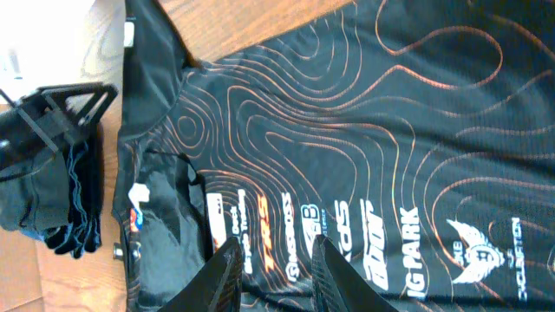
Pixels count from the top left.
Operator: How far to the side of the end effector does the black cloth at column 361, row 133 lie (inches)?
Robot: right: 2.7 inches
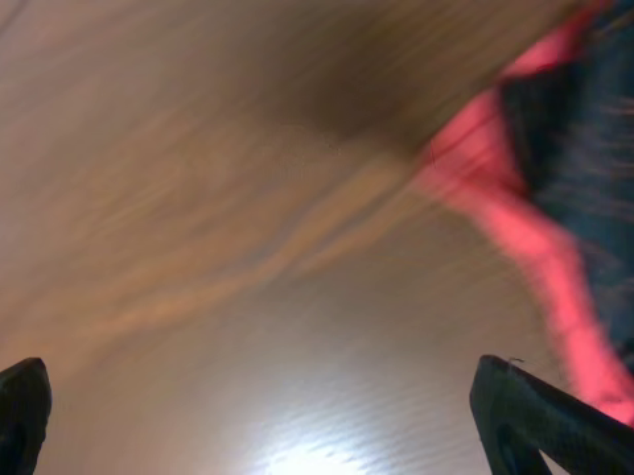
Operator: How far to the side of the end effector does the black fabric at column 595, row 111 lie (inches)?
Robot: right: 6.8 inches
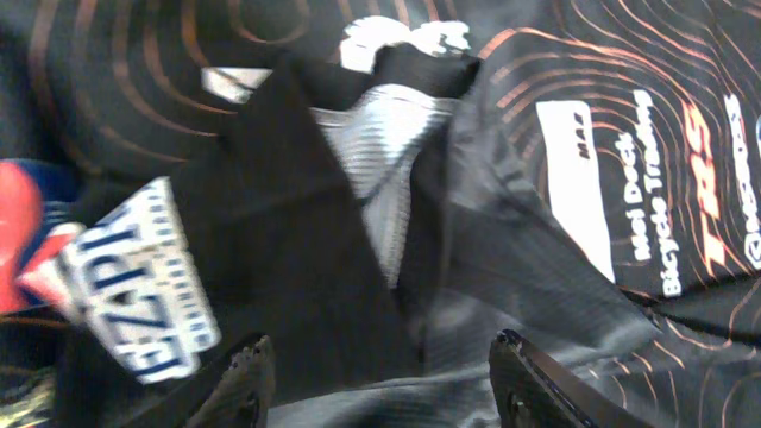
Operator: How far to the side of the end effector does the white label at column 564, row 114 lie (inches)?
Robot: right: 3.1 inches
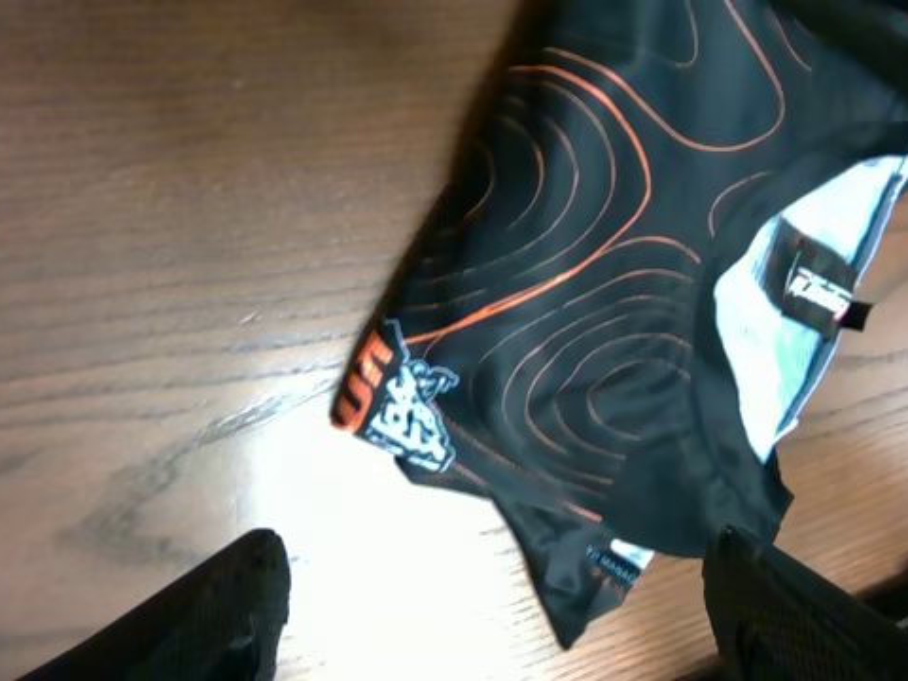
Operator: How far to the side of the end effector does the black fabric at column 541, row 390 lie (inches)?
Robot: right: 0.6 inches
